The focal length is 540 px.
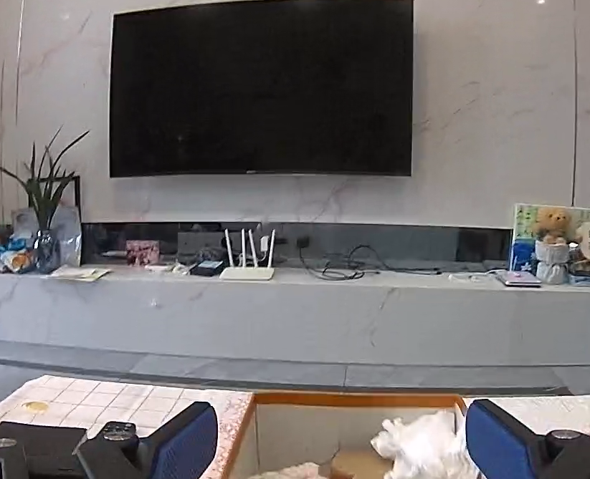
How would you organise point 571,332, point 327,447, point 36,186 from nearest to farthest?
point 327,447, point 571,332, point 36,186

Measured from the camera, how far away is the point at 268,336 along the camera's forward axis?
1.93 metres

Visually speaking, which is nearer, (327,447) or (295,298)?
(327,447)

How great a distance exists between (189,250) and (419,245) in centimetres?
92.0

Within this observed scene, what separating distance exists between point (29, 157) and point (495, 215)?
6.593 feet

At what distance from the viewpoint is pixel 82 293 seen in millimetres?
2000

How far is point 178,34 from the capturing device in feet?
6.40

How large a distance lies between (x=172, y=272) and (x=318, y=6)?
1.15m

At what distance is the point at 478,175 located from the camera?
6.548ft

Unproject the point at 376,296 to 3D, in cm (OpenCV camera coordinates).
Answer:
(28.3, 19.8, 186.7)

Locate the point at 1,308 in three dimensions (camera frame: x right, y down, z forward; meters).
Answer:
(-1.277, 0.274, 2.062)

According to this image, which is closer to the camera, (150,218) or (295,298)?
(295,298)

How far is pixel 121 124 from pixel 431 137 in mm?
1211

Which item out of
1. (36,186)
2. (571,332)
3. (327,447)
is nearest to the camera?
(327,447)

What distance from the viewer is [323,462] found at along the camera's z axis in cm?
51.6

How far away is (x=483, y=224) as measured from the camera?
6.644ft

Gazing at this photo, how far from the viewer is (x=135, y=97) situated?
2.01 metres

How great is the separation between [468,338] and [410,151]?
71.3 centimetres

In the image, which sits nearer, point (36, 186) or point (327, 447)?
point (327, 447)

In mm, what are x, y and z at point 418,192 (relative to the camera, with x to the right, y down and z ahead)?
(473, -186, 2036)

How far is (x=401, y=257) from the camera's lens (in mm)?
2088

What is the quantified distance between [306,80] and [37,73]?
1.23 m

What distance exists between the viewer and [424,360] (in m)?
1.88
